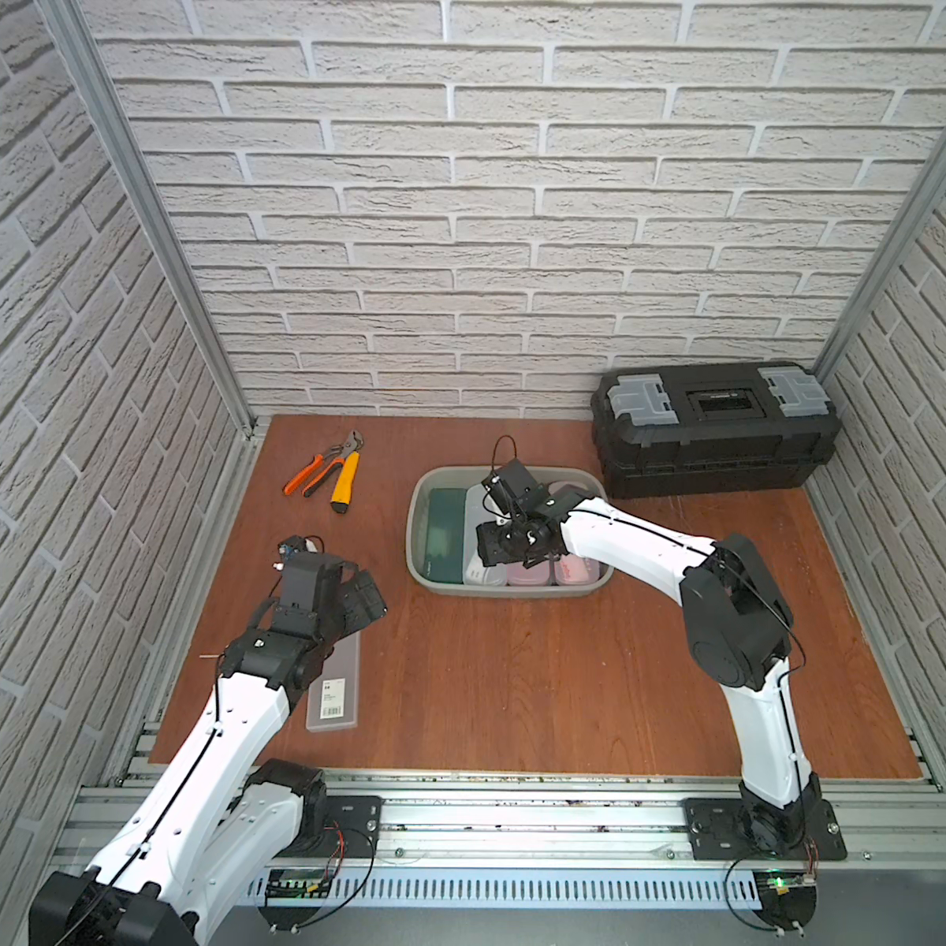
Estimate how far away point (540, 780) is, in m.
0.821
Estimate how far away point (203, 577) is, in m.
1.024
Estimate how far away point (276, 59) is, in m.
0.756
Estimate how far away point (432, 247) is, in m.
0.968
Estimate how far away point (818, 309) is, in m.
1.054
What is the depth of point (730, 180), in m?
0.880
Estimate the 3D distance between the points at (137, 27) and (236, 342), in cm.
49.5
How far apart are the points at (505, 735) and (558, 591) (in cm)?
23.8
